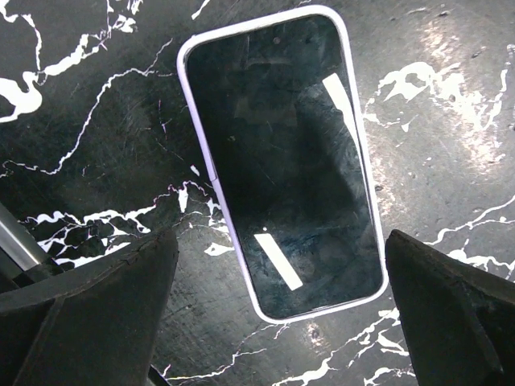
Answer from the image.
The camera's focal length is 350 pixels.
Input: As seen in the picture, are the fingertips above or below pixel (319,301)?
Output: Above.
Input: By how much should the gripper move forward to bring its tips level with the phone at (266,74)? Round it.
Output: 2 inches.
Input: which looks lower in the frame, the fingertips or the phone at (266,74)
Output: The fingertips.
